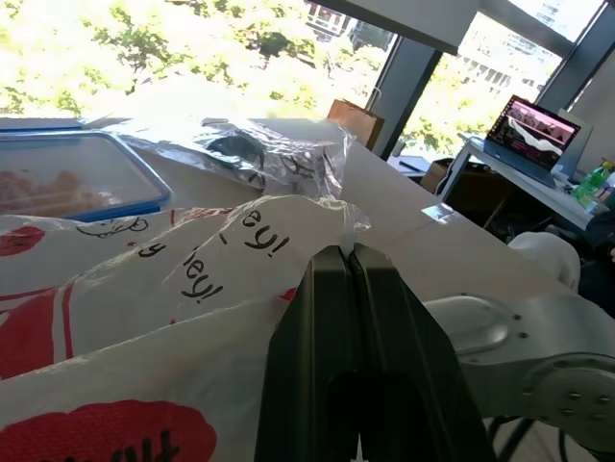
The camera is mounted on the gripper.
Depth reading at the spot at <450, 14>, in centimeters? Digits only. 105.8
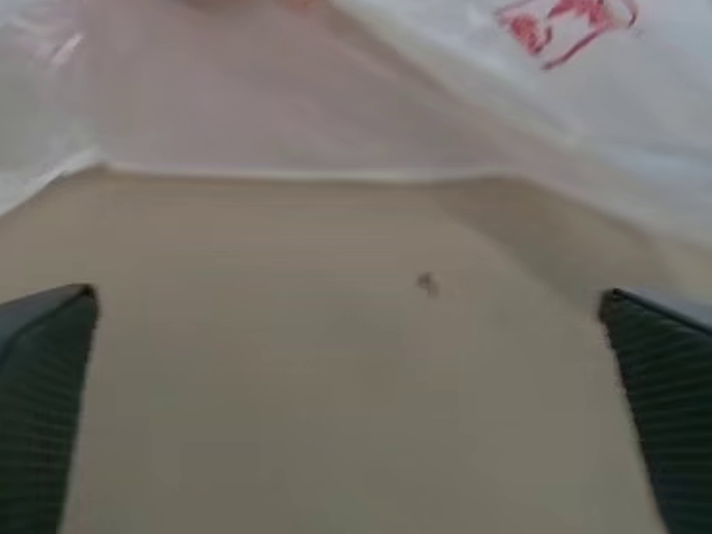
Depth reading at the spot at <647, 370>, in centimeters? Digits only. 9.6
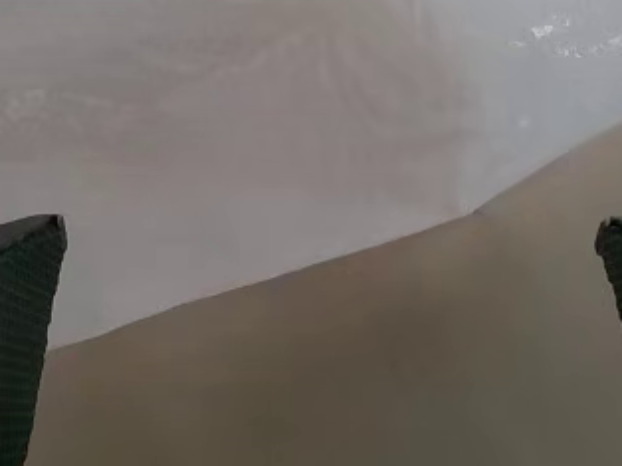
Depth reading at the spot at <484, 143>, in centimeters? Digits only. 20.1
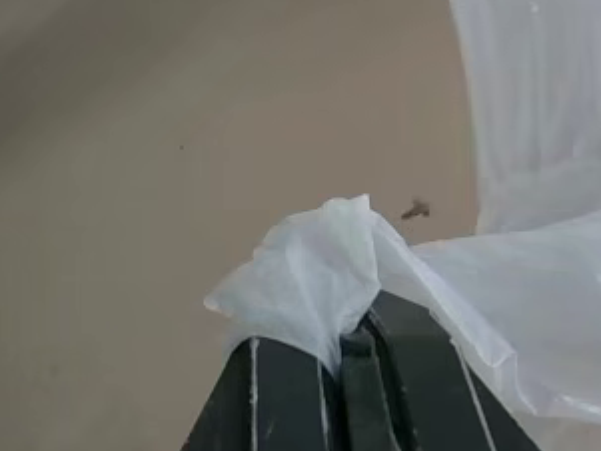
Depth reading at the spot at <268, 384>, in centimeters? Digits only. 7.1
